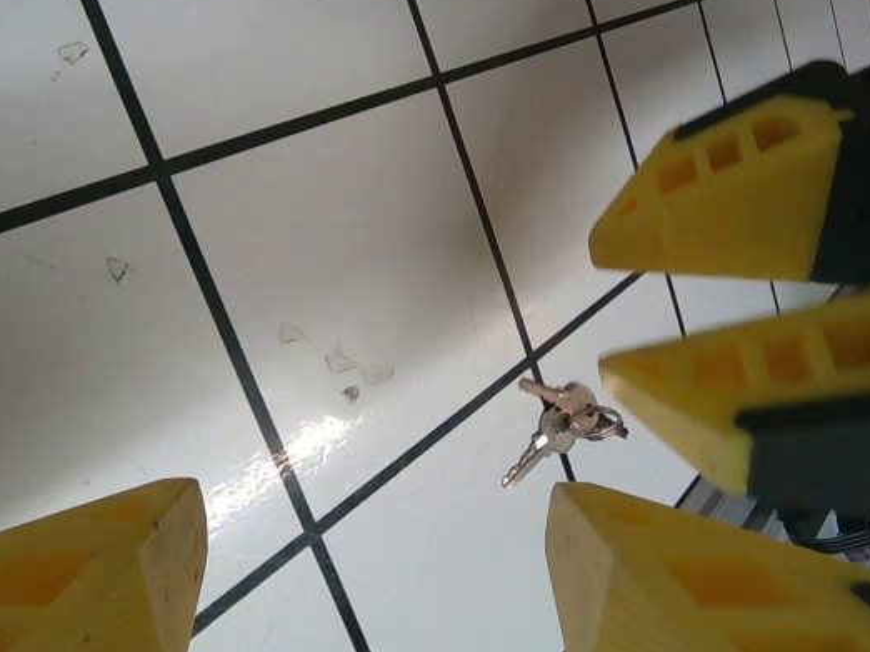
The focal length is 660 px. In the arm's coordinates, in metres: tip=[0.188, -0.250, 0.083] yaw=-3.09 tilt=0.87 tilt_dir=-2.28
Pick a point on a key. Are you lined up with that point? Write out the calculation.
Key: at (554, 436)
Going straight down, the gripper lands at: (172, 452)
Gap right in the picture ~ 0.140 m
Gap up in the picture ~ -0.006 m (measured parallel to the ground, though from here the point appears above the landing spot)
Picture right, in the arm's axes = (cos(yaw), sin(yaw)) = (cos(-3.09), sin(-3.09)) = (-0.999, -0.052)
Picture up, in the arm's axes = (-sin(yaw), cos(yaw)) = (0.052, -0.999)
Move = gap right * picture right + gap up * picture up = 0.140 * (-0.999, -0.052) + (-0.006) * (0.052, -0.999) = (-0.140, -0.001) m
Target = tip + move = (0.188, -0.250) + (-0.140, -0.001) = (0.048, -0.251) m
Length of the move = sqrt((-0.140)**2 + (-0.001)**2) = 0.140 m
Lined up (within 0.02 m)? 0.140 >= 0.02, so no
